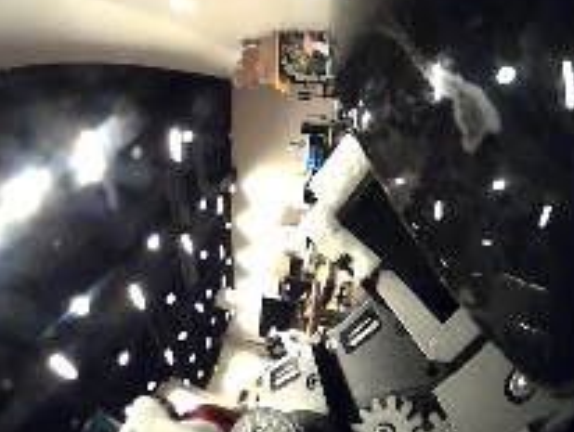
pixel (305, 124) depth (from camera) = 4.65 m.
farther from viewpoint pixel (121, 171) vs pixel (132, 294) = Pixel (132, 294).
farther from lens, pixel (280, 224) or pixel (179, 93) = Pixel (280, 224).
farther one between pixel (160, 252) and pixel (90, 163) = Pixel (160, 252).
